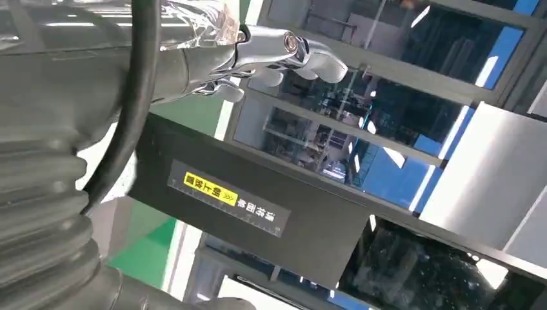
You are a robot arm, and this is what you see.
Depth to point (286, 187), please. Answer in a sentence.
Answer:
Point (286, 187) sits about 0.422m away.
Depth to point (146, 174), please. Answer in a sentence.
Answer:
Point (146, 174) sits about 0.475m away.
Depth to point (237, 194), please. Answer in a sentence.
Answer:
Point (237, 194) sits about 0.442m away.
Depth to point (234, 168), please. Answer in a sentence.
Answer:
Point (234, 168) sits about 0.436m away.
Depth to point (387, 218), please. Answer in a sentence.
Answer:
Point (387, 218) sits about 0.392m away.
